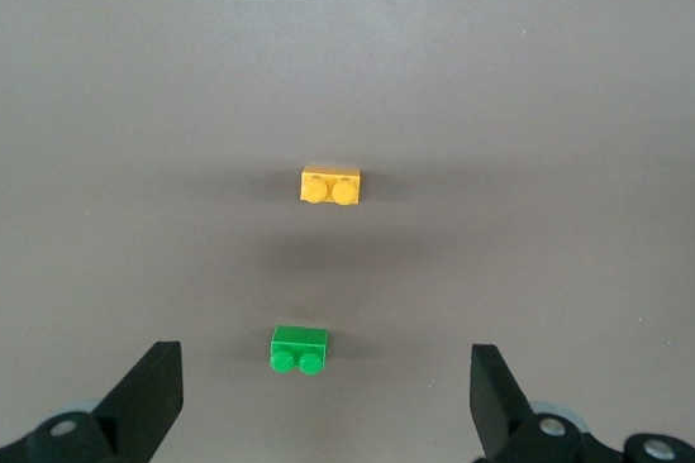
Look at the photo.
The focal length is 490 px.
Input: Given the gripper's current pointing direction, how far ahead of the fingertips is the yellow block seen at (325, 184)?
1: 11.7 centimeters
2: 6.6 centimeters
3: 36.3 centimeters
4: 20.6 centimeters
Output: 3
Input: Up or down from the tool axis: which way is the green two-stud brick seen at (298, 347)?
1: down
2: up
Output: 1
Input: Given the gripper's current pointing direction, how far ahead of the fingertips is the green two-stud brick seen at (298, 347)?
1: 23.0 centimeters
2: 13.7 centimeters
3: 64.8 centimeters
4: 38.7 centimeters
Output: 4
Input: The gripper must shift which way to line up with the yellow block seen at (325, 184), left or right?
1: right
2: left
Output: 2
